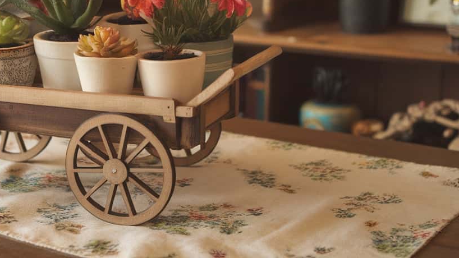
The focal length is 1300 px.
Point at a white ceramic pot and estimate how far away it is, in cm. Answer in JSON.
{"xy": [173, 76], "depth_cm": 162.8}
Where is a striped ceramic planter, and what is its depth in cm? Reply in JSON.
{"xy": [215, 57], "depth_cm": 169.6}
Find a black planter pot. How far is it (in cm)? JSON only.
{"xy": [364, 5], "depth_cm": 263.1}
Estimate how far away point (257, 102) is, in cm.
271.2
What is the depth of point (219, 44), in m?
1.700
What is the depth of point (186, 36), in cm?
168.7
